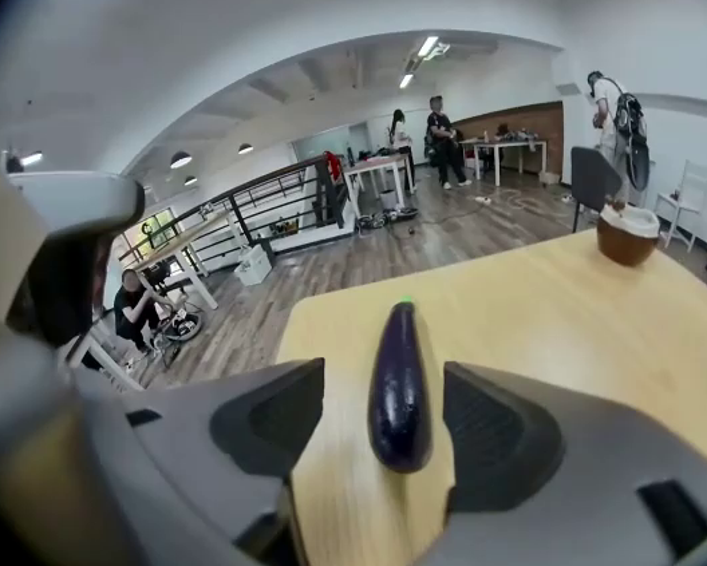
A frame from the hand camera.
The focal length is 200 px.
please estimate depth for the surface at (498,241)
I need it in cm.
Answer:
150.8 cm
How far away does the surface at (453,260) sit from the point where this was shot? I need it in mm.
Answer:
1507 mm
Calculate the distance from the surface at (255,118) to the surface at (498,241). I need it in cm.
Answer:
749.2 cm
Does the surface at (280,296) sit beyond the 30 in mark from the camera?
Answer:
yes
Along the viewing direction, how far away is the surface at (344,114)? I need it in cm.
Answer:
502.5 cm
